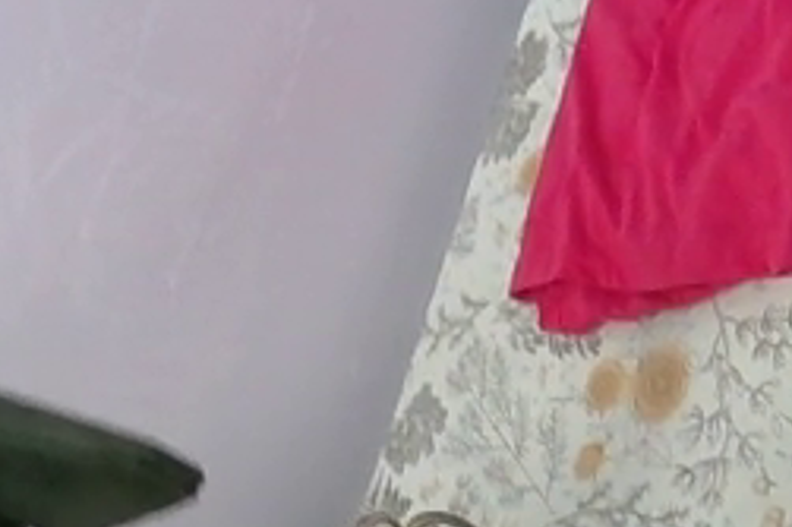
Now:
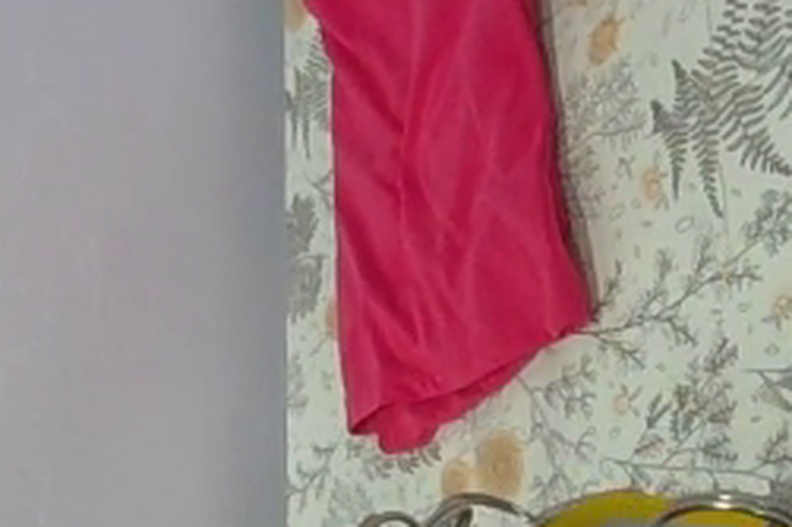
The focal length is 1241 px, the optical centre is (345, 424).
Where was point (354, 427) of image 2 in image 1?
[517, 292]
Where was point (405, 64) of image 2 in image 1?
out of view
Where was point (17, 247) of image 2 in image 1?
out of view
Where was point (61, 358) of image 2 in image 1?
[240, 123]
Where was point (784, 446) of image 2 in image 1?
out of view
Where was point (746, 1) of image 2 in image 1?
out of view
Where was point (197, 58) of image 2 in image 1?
out of view
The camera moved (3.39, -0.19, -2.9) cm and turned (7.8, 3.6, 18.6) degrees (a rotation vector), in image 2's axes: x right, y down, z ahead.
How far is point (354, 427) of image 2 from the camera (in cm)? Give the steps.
Same point in image 1: (517, 292)
Lens distortion: small
Without the rotation = (517, 292) rotated by (-7.8, -3.6, -18.6) degrees = (415, 424)
Parallax in x = 415 − 354 = 61 px
Pixels from centre = 415 − 345 = 70 px
Depth = (focal length × move right − pixels from centre × move ahead) / parallax = (1241 × 3.39 − 70 × (-2.9)) / 61 = (4206.99 − (-203)) / 61 = 4409.99 / 61 = 72.3 cm
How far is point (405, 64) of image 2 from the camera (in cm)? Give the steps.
Same point in image 1: out of view, so can't triangulate
Depth by eye ≈ 69.8 cm
